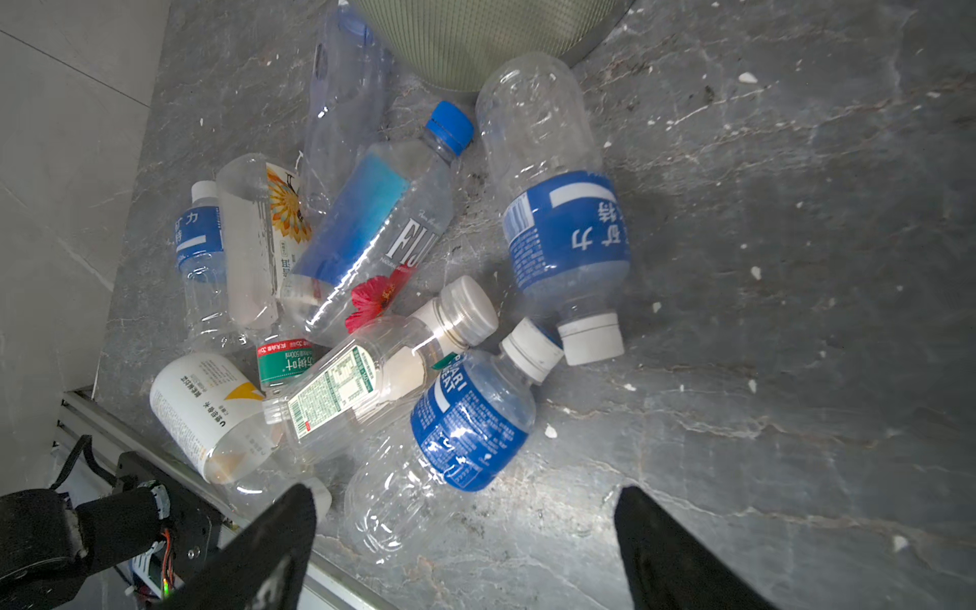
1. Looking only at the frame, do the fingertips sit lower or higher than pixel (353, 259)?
lower
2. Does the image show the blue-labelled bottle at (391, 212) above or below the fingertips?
above
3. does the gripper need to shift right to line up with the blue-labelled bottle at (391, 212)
no
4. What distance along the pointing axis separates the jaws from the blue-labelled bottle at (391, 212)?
6.3 in
